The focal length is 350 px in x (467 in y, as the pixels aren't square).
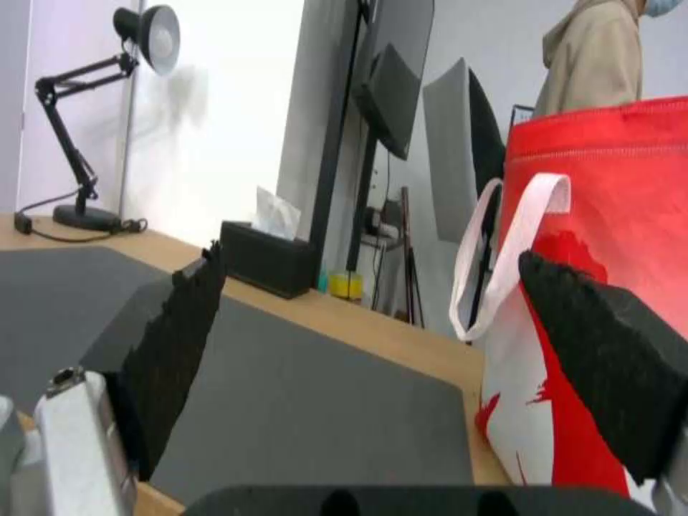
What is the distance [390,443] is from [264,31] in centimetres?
91.0

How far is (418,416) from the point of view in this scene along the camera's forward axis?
486 mm

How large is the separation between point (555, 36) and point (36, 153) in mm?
1857

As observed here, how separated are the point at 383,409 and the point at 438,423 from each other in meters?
0.076

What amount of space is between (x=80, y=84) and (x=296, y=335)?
2.811 feet

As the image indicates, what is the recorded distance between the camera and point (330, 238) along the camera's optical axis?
4.348ft

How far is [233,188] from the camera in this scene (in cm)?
106.4

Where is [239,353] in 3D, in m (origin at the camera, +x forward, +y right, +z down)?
(0.515, -0.151, 0.104)

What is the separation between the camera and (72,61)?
3.946 ft

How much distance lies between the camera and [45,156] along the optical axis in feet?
4.188

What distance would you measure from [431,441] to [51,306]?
1.767ft

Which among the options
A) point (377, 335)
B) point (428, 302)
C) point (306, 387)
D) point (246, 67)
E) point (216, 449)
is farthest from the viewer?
point (428, 302)

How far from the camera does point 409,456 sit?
40.5 centimetres

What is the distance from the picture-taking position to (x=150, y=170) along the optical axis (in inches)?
46.05

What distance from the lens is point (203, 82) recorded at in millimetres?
1074

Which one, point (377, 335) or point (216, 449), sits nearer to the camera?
point (216, 449)

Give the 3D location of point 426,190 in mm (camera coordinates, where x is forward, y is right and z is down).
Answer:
(3168, 744, -465)

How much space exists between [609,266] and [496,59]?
3193mm

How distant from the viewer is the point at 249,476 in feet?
1.065

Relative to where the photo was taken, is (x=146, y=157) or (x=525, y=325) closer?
(x=525, y=325)

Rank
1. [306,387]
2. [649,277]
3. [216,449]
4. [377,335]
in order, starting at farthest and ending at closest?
1. [377,335]
2. [306,387]
3. [216,449]
4. [649,277]

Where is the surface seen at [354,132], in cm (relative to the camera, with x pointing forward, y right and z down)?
(139.3, 4.3, -37.7)

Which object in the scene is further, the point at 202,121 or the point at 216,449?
the point at 202,121
